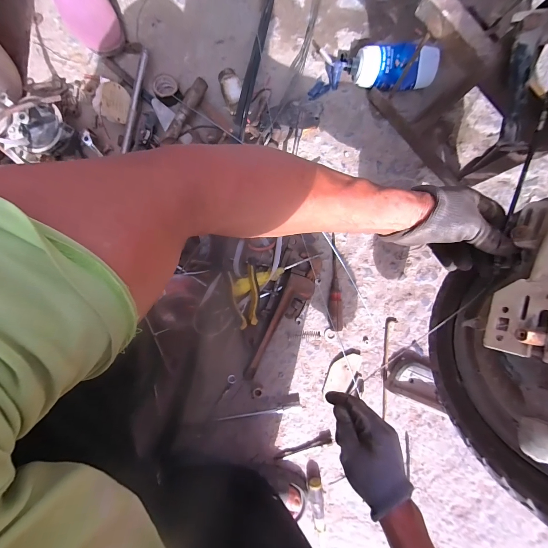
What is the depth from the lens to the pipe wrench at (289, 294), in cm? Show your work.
Edge pixels: (299, 274), (251, 379)
Actual span across the line of sight ~ 23.8 cm
Apparent span = sqrt((299 - 251)**2 + (379 - 274)**2) = 115 px
Focal length ~ 260 px
Depth = focal length * actual span / apparent span = 260 * 23.8 / 115 = 53.8 cm
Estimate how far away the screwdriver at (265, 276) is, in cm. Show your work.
Edge pixels: (232, 285), (320, 255)
Actual span across the line of sight ~ 17.9 cm
Apparent span = sqrt((320 - 232)**2 + (285 - 255)**2) = 93 px
Depth = focal length * actual span / apparent span = 260 * 17.9 / 93 = 50.0 cm
